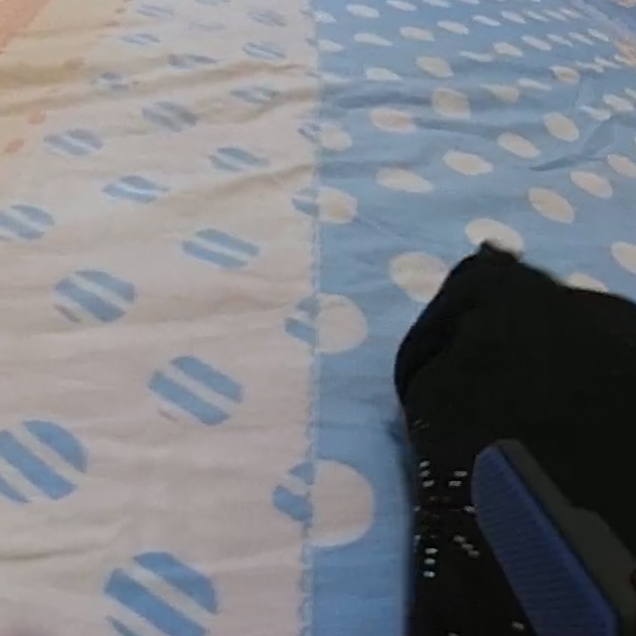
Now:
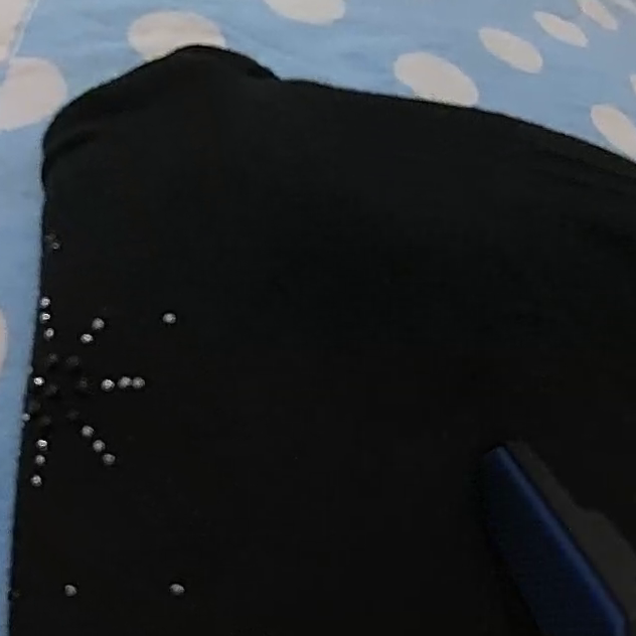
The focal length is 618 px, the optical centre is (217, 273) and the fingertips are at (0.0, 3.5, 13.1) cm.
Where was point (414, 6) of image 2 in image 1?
[565, 231]
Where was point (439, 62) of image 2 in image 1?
[589, 282]
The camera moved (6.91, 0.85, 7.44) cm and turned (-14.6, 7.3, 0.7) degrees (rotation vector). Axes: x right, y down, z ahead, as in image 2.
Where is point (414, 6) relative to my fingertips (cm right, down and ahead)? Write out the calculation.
In image 1: (565, 231)
Lens distortion: too large to triangulate
Estimated depth ~ 23.4 cm
Right of the camera ~ 8.3 cm
Down from the camera ~ -11.3 cm
Offset = (right, down, depth) - fingertips = (8.3, -11.3, 23.4) - (0.0, 3.5, 13.1) = (8.3, -14.8, 10.3) cm
Between the fingers? no
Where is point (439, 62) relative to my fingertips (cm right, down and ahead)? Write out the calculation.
In image 1: (589, 282)
Lens distortion: too large to triangulate
Estimated depth ~ 21.3 cm
Right of the camera ~ 8.4 cm
Down from the camera ~ -7.9 cm
Offset = (right, down, depth) - fingertips = (8.4, -7.9, 21.3) - (0.0, 3.5, 13.1) = (8.4, -11.4, 8.2) cm
Between the fingers? no
